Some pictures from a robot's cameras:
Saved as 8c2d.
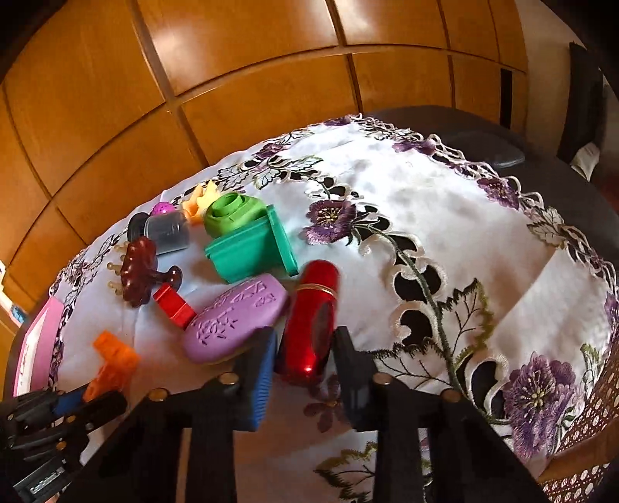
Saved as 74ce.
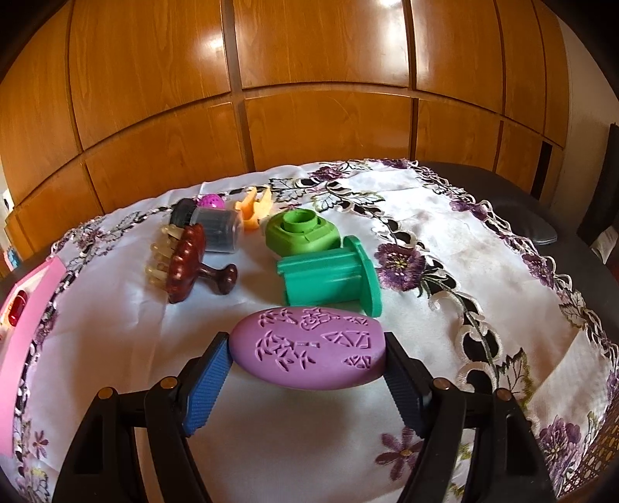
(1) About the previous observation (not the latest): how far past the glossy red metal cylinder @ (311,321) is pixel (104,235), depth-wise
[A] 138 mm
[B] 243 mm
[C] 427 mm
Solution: [B]
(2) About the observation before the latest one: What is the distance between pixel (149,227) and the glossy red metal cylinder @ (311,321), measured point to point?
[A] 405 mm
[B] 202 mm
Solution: [B]
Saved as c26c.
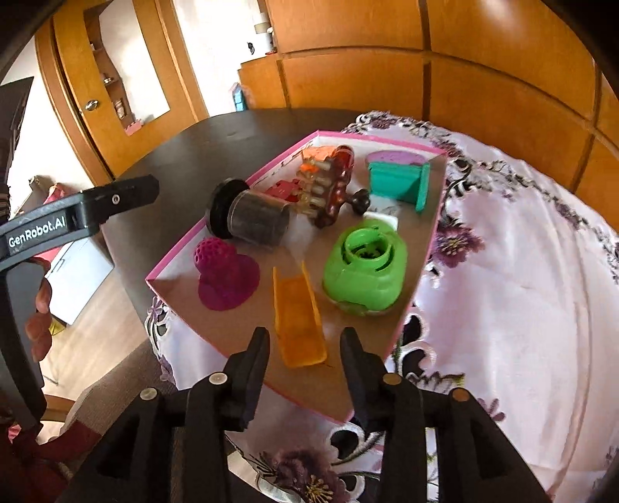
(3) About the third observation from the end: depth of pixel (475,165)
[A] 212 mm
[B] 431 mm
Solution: [A]
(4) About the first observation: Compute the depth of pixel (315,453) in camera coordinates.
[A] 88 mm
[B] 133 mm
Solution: [A]
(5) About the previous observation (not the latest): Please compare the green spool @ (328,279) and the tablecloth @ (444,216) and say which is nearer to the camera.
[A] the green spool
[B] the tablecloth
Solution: [A]
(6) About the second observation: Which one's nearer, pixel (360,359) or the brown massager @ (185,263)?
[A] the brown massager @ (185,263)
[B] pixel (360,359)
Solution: [B]
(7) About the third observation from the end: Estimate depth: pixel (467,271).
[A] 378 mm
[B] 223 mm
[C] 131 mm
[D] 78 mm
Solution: [C]
